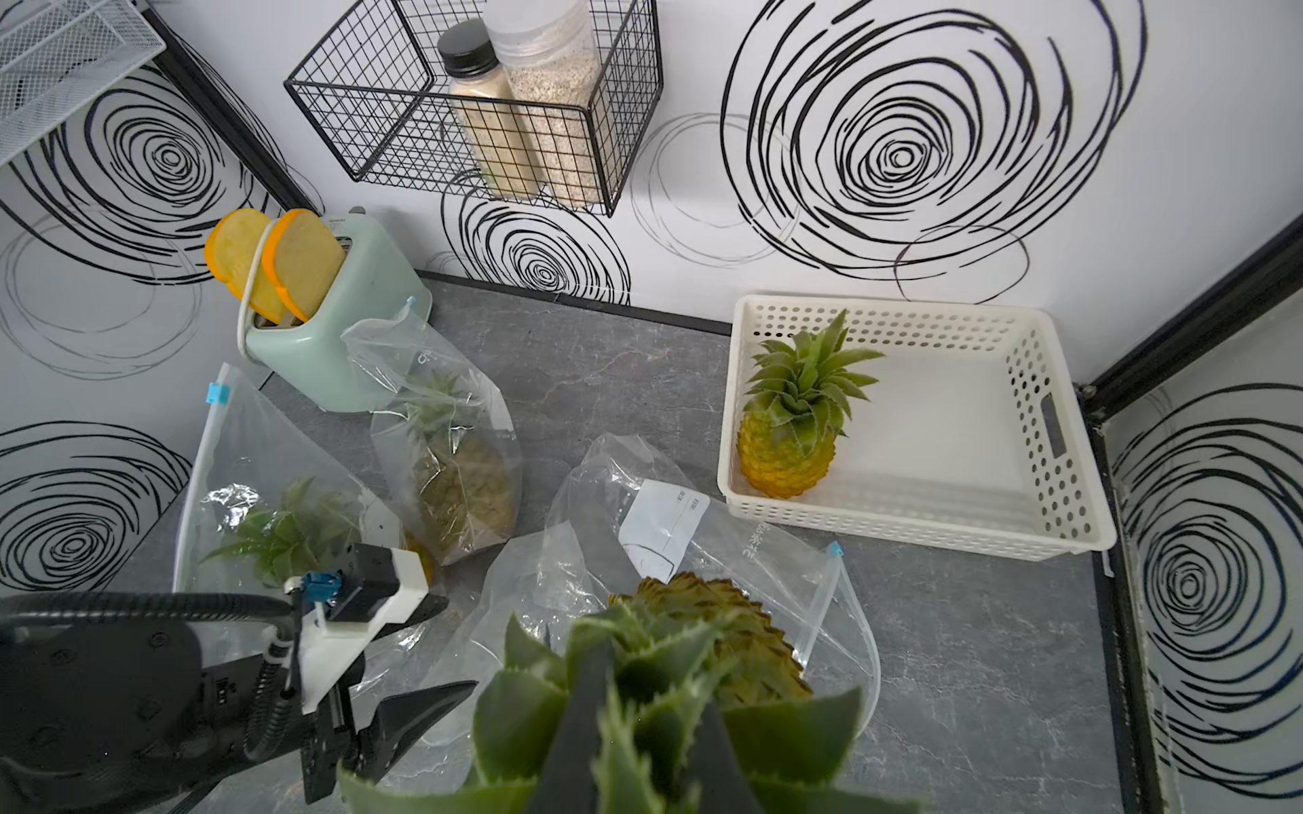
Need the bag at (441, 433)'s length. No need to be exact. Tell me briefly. Somewhere around 10in.
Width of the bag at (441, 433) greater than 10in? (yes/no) no
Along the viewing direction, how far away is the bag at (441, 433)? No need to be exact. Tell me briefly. The depth is 19in.
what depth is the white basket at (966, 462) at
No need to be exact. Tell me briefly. 20in.
